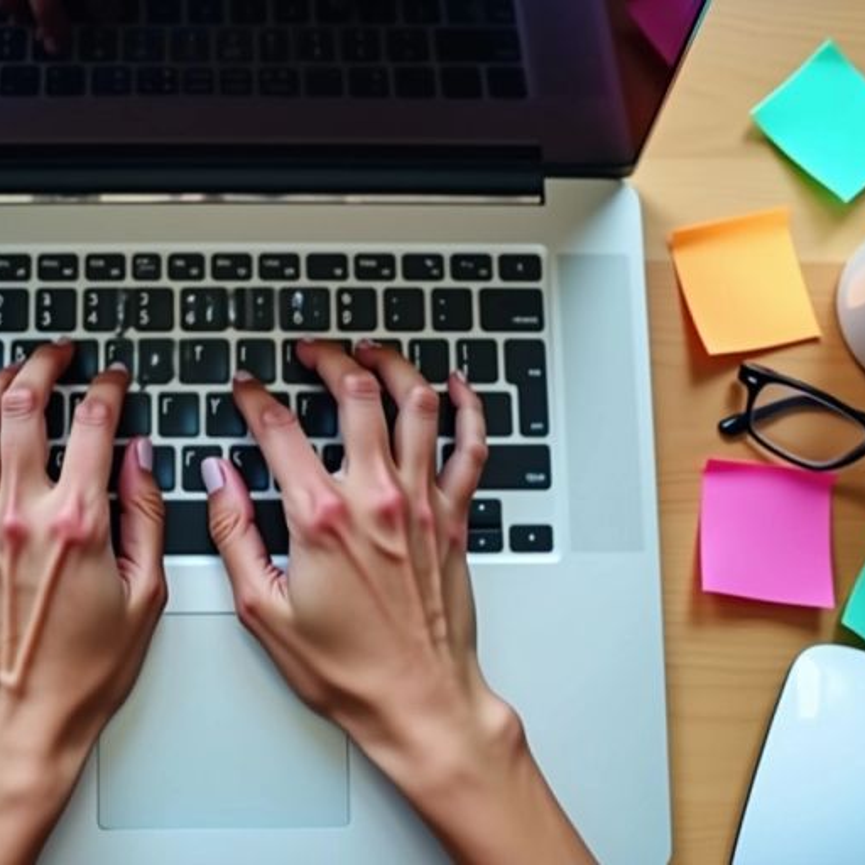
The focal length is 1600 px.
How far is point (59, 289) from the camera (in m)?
0.668
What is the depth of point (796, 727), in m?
0.648
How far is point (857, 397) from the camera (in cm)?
69.3
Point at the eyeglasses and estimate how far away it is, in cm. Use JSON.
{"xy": [859, 436], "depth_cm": 68.6}
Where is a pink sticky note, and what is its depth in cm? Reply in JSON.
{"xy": [766, 533], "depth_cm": 67.7}
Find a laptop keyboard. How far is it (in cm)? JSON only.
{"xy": [206, 352], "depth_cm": 66.2}
